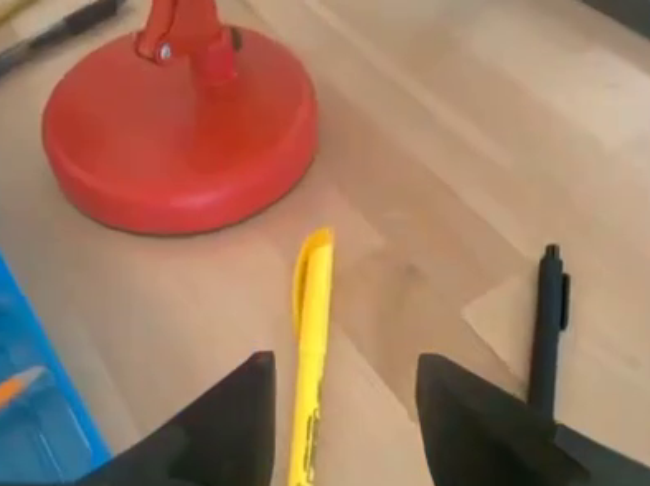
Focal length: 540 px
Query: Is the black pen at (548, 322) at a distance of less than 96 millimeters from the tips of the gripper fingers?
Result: no
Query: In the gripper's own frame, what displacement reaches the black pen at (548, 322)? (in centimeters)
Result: right by 9.4 centimeters / down by 3.3 centimeters / forward by 11.2 centimeters
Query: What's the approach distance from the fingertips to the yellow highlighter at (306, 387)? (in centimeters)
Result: 8.8 centimeters
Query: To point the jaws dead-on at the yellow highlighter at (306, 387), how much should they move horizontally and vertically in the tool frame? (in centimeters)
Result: left by 0.8 centimeters / down by 5.1 centimeters
